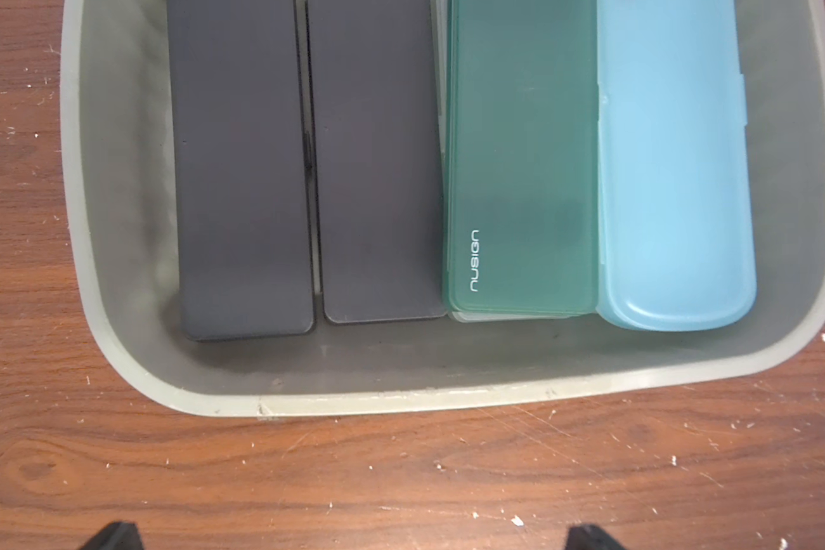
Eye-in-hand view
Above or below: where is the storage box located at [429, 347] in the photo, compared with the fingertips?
above
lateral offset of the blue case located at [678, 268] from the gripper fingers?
164 mm to the right
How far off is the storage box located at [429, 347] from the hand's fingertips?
roughly 158 mm
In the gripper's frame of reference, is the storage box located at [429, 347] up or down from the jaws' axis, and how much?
56 mm down
